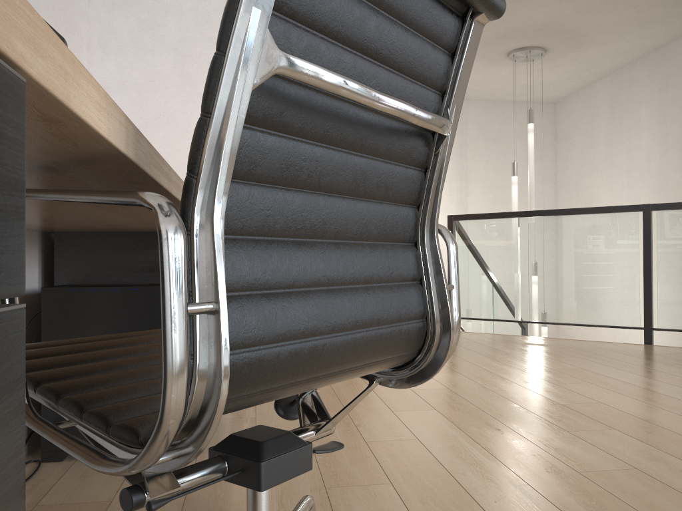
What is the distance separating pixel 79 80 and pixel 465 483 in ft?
4.82

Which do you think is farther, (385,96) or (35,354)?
(35,354)

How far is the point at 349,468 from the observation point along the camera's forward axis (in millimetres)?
1708

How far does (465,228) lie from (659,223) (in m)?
1.47

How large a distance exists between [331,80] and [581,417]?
2054mm

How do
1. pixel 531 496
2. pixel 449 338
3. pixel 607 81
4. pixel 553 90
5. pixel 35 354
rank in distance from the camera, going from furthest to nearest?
pixel 553 90
pixel 607 81
pixel 531 496
pixel 449 338
pixel 35 354

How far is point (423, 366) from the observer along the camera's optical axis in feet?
3.09

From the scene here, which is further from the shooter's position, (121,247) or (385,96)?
(121,247)

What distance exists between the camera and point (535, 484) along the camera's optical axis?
158cm

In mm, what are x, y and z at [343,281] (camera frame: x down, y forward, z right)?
(34, 765, 4)

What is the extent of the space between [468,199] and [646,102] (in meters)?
2.35

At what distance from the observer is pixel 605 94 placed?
22.1 ft

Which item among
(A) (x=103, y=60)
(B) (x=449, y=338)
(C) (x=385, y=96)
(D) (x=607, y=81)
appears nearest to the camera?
(C) (x=385, y=96)

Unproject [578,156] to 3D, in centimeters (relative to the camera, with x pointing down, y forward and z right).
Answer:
(-122, 730, 293)

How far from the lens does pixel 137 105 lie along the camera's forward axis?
8.68 feet

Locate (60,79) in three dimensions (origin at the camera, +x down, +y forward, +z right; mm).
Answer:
(-118, 394, -187)

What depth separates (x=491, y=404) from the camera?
8.07 feet

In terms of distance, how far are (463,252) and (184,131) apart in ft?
9.90

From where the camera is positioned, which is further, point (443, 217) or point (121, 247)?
point (443, 217)

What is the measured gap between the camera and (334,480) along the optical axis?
1.62 m

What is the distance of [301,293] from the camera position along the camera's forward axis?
695mm

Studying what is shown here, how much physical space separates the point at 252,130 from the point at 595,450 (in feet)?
5.61

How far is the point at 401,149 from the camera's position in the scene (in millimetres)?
837
